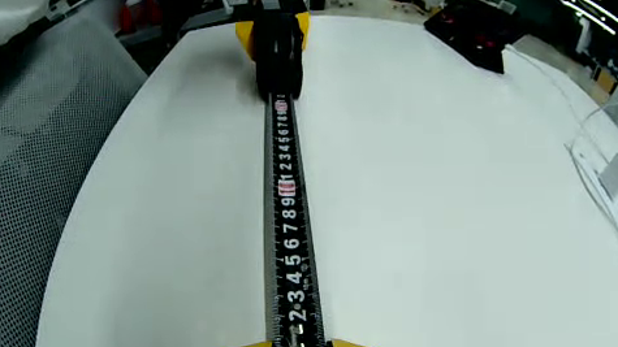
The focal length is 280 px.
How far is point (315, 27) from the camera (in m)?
0.423
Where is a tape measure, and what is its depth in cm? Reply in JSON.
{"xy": [295, 333], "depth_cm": 11.9}
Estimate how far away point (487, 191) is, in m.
0.191
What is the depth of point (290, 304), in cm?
12.9
